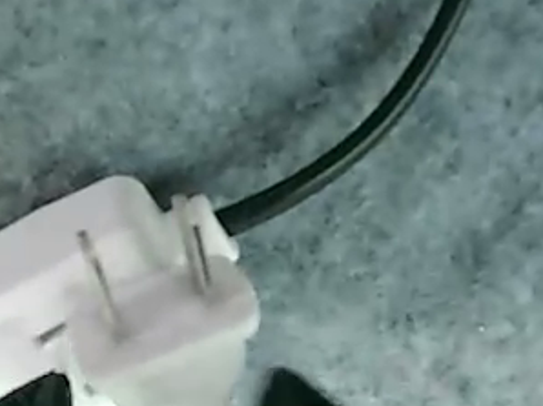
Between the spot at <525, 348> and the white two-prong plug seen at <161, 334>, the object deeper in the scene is the spot at <525, 348>.
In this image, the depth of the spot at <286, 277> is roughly 162 millimetres.
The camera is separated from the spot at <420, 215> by 164 millimetres.
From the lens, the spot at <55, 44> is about 134 millimetres away.
